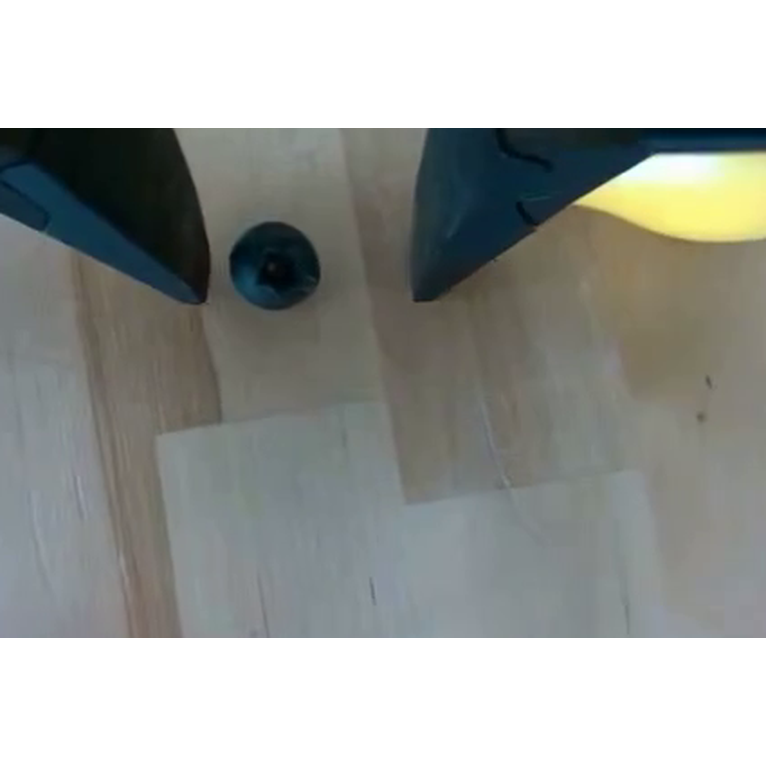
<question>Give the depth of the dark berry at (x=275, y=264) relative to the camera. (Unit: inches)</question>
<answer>Approximately 4 inches</answer>
